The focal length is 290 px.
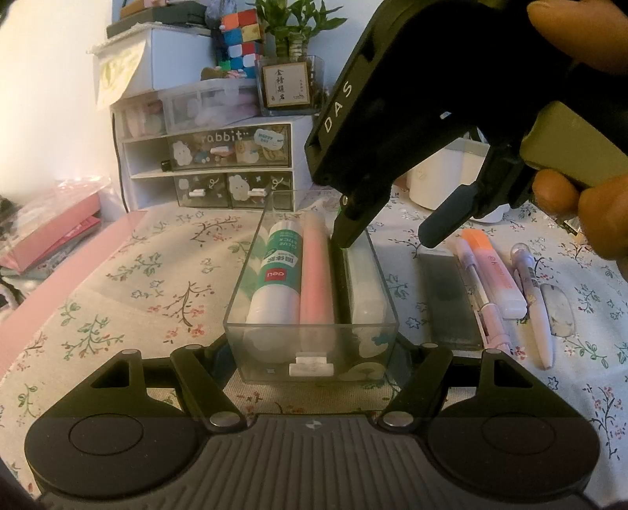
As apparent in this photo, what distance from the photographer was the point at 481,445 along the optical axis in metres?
0.046

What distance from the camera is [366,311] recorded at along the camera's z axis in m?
0.122

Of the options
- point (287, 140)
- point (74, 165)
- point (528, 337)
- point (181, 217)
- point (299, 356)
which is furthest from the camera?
point (74, 165)

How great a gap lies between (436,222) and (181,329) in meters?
0.162

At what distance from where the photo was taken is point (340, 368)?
12.7cm

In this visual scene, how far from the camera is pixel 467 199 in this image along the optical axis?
0.135 metres

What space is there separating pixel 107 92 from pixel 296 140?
0.210 metres

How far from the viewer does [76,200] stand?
383 millimetres

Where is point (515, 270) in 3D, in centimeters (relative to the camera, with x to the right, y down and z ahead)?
(17.0, 0.5, 20.4)

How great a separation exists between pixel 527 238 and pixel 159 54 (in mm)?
427

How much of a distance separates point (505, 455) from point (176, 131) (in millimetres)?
336

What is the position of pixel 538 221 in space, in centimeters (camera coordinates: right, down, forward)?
(28.2, -5.4, 28.5)

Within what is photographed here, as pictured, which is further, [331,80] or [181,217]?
[331,80]

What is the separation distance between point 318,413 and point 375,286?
0.065 metres

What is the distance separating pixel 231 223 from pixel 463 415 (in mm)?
264

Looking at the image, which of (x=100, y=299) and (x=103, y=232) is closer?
(x=100, y=299)

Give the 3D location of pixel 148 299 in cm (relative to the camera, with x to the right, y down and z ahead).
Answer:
(-11.9, 2.5, 18.8)

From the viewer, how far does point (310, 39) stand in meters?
0.320

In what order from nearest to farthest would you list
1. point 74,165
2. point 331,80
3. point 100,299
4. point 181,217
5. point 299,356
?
point 299,356, point 100,299, point 181,217, point 331,80, point 74,165

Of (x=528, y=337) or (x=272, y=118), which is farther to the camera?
(x=272, y=118)

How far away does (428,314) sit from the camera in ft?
0.577

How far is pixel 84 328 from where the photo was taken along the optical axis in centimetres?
15.9

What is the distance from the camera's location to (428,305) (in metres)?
0.181
